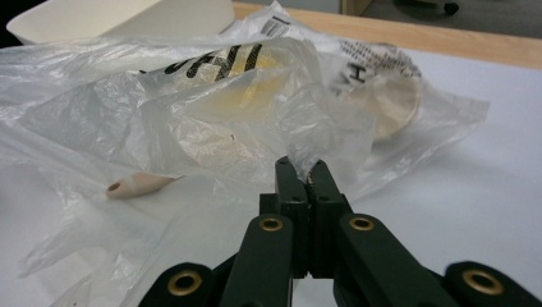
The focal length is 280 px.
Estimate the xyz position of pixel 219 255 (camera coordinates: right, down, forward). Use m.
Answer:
(-0.037, 0.073, 0.201)

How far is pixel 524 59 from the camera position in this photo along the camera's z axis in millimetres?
325

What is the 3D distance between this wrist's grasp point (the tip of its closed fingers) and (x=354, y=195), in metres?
0.131

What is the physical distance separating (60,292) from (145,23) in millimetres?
290

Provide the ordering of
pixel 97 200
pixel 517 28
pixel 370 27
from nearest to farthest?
pixel 97 200, pixel 370 27, pixel 517 28

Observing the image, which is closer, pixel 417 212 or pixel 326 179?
pixel 326 179

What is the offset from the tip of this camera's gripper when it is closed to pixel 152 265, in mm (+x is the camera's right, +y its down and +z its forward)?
(-98, 76, 97)

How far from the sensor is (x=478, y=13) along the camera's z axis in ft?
4.577

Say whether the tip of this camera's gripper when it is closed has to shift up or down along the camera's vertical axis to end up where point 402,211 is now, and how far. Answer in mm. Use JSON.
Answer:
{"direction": "down", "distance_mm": 36}

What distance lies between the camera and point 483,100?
269 millimetres

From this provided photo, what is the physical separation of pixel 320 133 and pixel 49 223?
282 millimetres

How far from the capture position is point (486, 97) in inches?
10.72

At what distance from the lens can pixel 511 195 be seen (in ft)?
0.682

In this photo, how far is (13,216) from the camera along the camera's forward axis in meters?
0.280

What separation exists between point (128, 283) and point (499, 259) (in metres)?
0.261

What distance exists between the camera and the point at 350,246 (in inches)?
2.45

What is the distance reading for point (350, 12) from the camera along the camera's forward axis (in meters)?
1.484

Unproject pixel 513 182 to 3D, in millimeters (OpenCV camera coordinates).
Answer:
(189, 22, 214)

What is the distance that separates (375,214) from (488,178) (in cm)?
9.7

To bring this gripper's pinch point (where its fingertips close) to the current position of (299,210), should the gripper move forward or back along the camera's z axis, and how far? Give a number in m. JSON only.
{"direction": "back", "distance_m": 0.033}

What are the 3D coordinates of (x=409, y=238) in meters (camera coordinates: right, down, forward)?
(0.102, 0.061, 0.201)

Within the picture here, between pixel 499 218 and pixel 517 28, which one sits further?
pixel 517 28

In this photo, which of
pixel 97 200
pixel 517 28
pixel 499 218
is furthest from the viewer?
pixel 517 28

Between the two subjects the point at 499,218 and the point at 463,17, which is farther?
the point at 463,17

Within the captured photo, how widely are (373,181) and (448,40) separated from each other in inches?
10.84

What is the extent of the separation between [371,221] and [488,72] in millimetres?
323

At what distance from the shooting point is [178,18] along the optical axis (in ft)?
1.198
